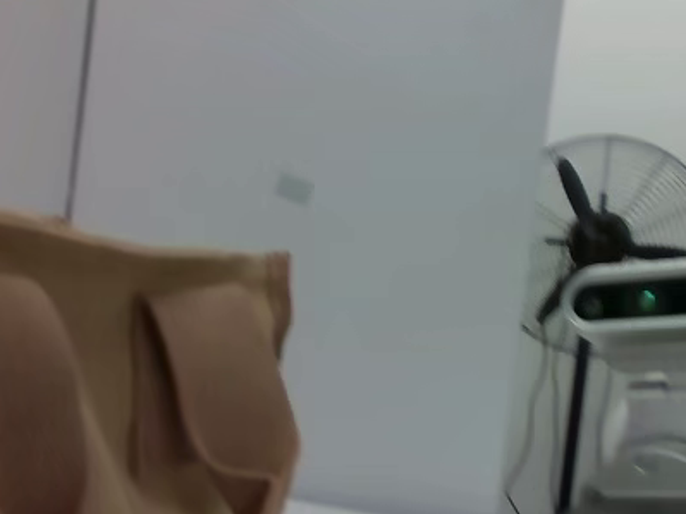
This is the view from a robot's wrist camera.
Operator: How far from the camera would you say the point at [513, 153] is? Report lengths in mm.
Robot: 836 mm
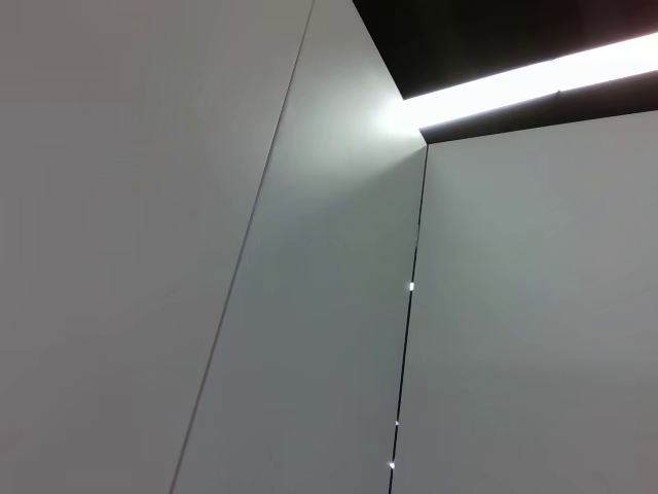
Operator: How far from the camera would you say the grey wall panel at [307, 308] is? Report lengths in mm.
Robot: 689 mm
